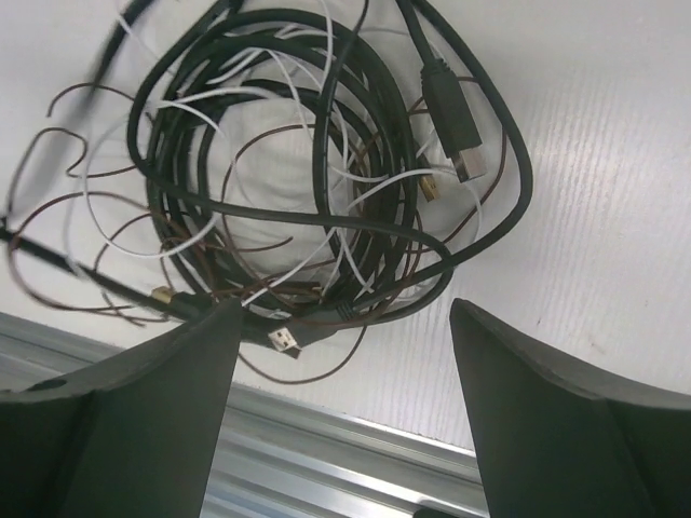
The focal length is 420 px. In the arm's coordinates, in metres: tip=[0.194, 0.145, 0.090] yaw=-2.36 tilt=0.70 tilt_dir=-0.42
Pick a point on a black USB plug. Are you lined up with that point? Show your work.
Black USB plug: at (445, 97)
Going straight down, the gripper lands at: (381, 271)
Gap right in the image ≈ 0.028 m
Gap up in the image ≈ 0.078 m
Image right, in the arm's axes = (cos(yaw), sin(yaw)) = (cos(-2.36), sin(-2.36)) = (-0.710, -0.704)
Image up, in the arm's axes = (-sin(yaw), cos(yaw)) = (0.704, -0.710)
Move = gap right × image right + gap up × image up = 0.028 × (-0.710, -0.704) + 0.078 × (0.704, -0.710) = (0.035, -0.075) m
Goal = tip + move = (0.194, 0.145) + (0.035, -0.075) = (0.229, 0.070) m
Length of the move = √(0.035² + (-0.075)²) = 0.083 m
Lined up (within 0.02 m)? 0.083 ≥ 0.02, so no
